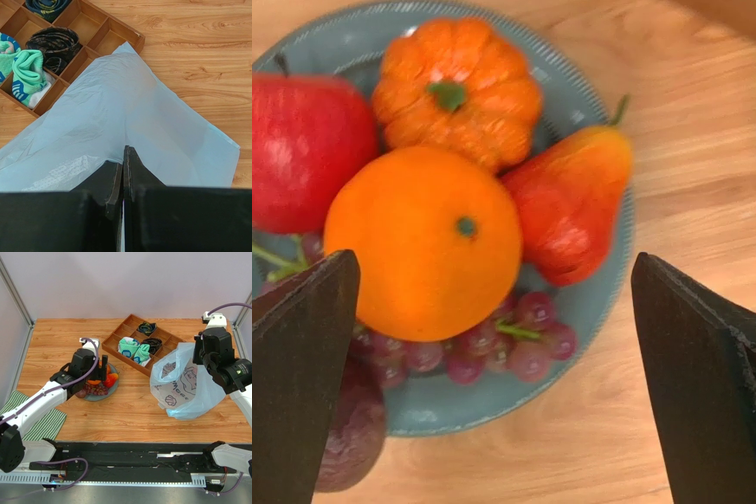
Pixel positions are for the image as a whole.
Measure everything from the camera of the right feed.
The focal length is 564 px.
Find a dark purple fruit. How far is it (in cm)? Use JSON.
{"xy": [358, 432], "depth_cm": 22.4}
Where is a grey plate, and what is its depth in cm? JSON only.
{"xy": [327, 42], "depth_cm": 29.0}
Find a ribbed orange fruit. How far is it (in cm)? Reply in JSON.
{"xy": [457, 89], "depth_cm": 24.5}
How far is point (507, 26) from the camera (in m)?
0.29
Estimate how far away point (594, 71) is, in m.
0.32
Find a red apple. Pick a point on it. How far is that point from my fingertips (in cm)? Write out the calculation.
Where the fingertips would meet: at (495, 269), depth ≈ 14.9 cm
Red apple: at (281, 146), depth ≈ 22.3 cm
Forward = object depth − fingertip depth = 22.3 − 14.9 = 7.4 cm
Right of the fingertips ≈ -8.5 cm
Down from the fingertips ≈ -3.9 cm
Distance = √(forward² + right² + down²) = √(7.4² + (-8.5)² + (-3.9)²) = 11.9 cm
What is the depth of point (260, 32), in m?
0.31
